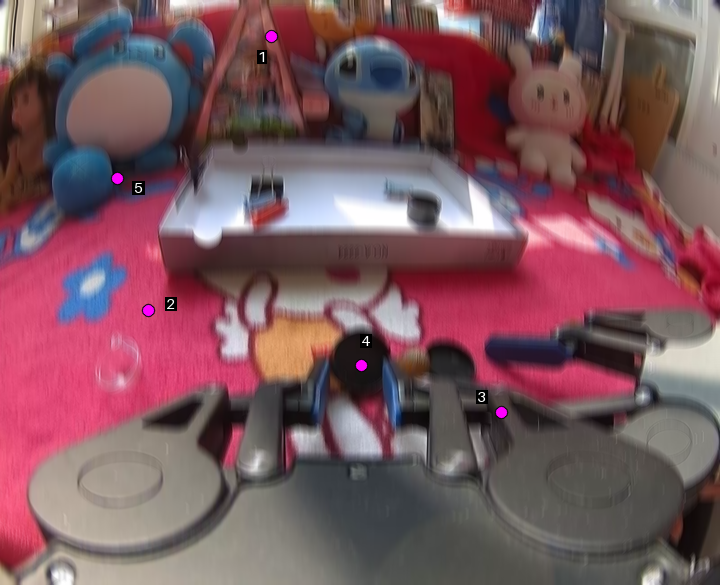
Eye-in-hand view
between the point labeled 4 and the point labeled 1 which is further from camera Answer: point labeled 1
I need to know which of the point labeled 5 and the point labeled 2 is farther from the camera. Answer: point labeled 5
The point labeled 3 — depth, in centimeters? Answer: 7.9
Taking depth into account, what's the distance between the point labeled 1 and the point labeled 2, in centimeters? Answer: 36.4
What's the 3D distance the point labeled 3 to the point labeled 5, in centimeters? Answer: 48.7
